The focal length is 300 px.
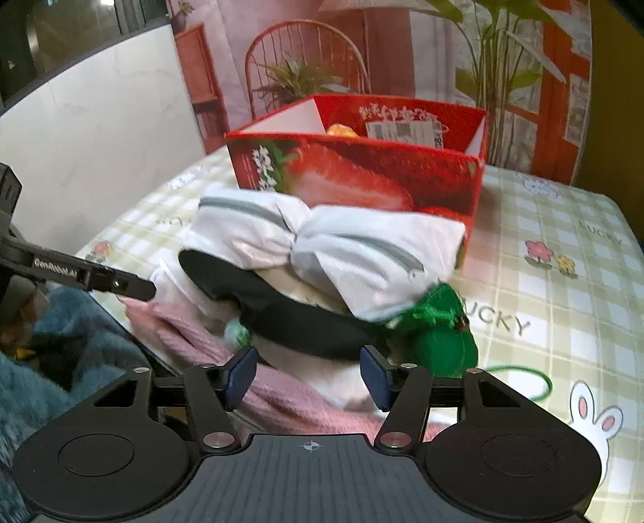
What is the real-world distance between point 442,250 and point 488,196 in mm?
260

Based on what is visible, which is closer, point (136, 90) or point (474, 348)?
point (474, 348)

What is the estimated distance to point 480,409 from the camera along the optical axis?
61mm

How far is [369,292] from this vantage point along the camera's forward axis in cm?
23.5

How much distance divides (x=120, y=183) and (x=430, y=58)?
123.8cm

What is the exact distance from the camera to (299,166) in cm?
33.0

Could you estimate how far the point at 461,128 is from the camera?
376 millimetres

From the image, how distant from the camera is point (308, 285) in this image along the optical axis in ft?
1.03

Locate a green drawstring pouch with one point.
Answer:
[441,338]

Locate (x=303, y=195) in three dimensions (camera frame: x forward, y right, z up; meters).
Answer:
(0.360, -0.004, 0.104)

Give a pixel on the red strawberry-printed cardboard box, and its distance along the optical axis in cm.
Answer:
[362, 177], 29.5 cm

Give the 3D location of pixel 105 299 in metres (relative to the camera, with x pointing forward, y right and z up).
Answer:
(0.366, -0.293, -0.028)

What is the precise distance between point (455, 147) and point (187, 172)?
578 mm

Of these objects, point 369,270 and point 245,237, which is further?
point 245,237

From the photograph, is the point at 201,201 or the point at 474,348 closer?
the point at 474,348

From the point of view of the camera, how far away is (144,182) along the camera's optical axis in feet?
3.76

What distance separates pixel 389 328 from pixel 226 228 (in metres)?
0.19

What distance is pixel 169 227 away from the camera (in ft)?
1.54

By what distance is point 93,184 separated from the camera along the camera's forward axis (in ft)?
3.27
